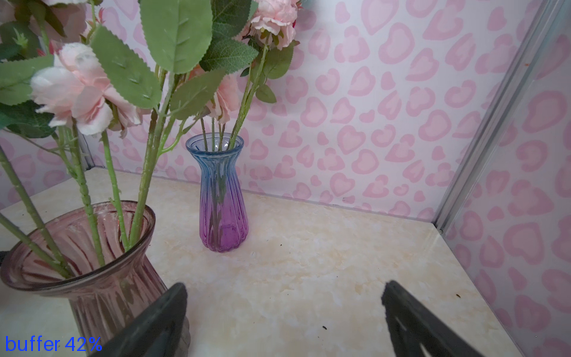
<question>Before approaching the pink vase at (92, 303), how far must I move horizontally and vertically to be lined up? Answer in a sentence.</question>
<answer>To face the pink vase at (92, 303) head-on, the hand should translate 15.6 centimetres to the left and 7.1 centimetres down.</answer>
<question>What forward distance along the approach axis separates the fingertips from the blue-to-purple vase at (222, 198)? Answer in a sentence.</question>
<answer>Along where the gripper points, the separation between its tips and the blue-to-purple vase at (222, 198) is 26.7 centimetres.</answer>
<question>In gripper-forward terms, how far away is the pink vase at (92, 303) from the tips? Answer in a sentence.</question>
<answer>The gripper's remaining advance to be level with the pink vase at (92, 303) is 4.4 centimetres.</answer>
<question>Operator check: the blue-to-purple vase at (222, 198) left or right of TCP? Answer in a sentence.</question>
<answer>The lateral correction needed for the blue-to-purple vase at (222, 198) is to the left.</answer>
